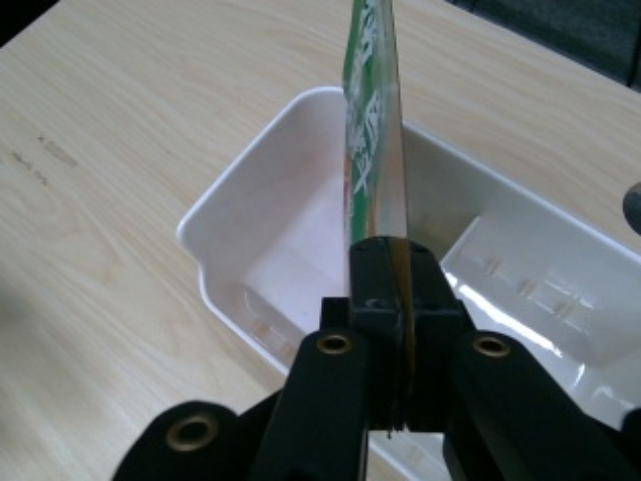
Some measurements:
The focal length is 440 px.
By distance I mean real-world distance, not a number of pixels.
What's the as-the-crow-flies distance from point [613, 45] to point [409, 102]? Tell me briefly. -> Estimated: 108.1 centimetres.
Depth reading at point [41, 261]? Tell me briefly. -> Looks like 34.3 centimetres.
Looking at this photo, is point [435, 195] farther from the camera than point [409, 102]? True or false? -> false
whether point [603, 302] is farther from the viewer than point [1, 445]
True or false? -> false
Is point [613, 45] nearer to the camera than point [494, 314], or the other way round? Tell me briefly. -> Point [494, 314] is closer to the camera.
